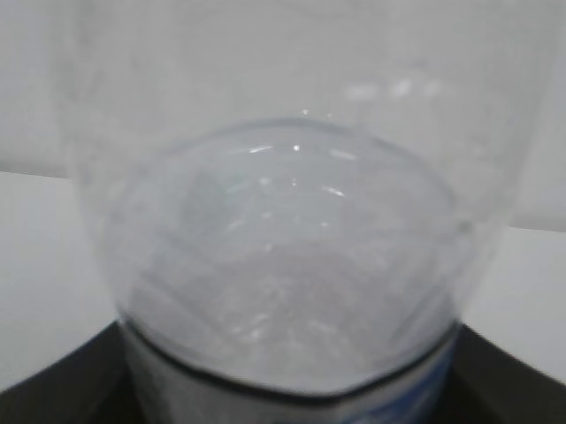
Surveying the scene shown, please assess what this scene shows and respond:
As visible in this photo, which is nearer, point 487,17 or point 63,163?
point 487,17

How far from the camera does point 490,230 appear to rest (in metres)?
0.354

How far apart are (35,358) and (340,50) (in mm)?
286

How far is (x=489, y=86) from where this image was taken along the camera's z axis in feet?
1.067

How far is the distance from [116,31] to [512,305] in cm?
35.2

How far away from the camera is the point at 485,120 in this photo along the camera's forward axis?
1.121ft

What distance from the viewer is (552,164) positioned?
348 millimetres

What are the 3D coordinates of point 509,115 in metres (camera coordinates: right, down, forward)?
(0.172, -0.062, 0.334)

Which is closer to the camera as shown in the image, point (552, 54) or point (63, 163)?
point (552, 54)

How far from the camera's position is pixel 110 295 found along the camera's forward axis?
292 mm

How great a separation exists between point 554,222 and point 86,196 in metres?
0.403

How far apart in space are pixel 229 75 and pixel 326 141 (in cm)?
9.7

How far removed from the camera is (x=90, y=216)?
35.7 centimetres

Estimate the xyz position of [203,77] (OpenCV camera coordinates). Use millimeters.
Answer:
(-67, -99, 361)

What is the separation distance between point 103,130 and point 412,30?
0.271 metres

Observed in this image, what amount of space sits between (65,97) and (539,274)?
406mm

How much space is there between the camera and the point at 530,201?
37.0cm

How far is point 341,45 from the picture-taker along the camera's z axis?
0.327 metres

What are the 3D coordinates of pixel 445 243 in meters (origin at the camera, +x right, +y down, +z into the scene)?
(0.122, 0.036, 0.332)

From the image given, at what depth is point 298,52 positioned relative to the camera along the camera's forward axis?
337 millimetres
